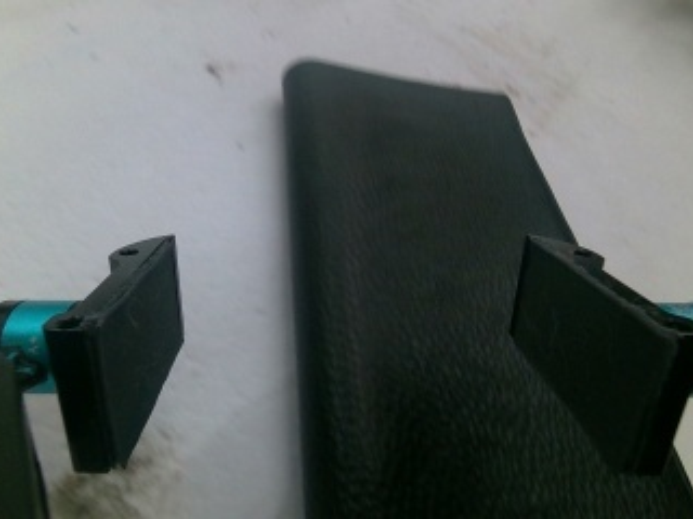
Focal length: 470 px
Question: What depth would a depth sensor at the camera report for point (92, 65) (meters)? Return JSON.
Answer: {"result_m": 0.162}

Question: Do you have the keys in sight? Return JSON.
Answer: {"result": false}

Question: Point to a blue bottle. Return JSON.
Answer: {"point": null}

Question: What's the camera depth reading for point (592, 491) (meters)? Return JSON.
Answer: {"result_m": 0.099}

